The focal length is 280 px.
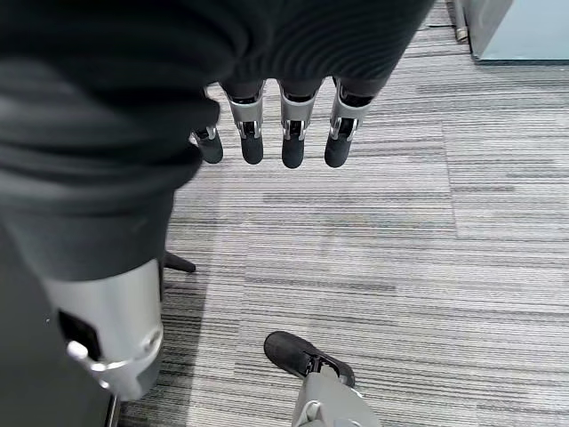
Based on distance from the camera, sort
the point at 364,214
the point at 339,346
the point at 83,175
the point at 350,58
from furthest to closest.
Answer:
1. the point at 364,214
2. the point at 339,346
3. the point at 350,58
4. the point at 83,175

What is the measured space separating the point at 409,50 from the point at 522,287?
639mm

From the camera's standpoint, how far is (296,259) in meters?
0.63

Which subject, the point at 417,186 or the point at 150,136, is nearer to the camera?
the point at 150,136

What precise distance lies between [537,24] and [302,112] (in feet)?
2.56

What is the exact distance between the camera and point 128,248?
2.41 inches

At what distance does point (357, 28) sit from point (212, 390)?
66.0 cm

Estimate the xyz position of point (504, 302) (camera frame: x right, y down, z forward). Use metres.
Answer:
(0.438, 0.140, 0.529)

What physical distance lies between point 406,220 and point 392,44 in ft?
1.98

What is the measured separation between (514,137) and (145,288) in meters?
0.83

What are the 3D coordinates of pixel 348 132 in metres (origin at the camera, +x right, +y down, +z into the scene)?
(0.043, -0.053, 0.157)

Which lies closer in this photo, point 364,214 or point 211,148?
point 211,148

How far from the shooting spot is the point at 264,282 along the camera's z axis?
63.1cm

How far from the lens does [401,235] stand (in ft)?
1.99

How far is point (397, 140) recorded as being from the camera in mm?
680

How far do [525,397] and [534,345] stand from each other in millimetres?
90

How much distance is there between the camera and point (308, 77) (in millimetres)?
82

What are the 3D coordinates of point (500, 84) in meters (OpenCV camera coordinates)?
(0.552, -0.341, 0.674)

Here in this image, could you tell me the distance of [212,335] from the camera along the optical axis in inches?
24.34

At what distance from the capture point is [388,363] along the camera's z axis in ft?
1.75

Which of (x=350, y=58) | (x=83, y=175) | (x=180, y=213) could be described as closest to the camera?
(x=83, y=175)

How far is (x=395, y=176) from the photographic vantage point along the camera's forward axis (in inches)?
25.64
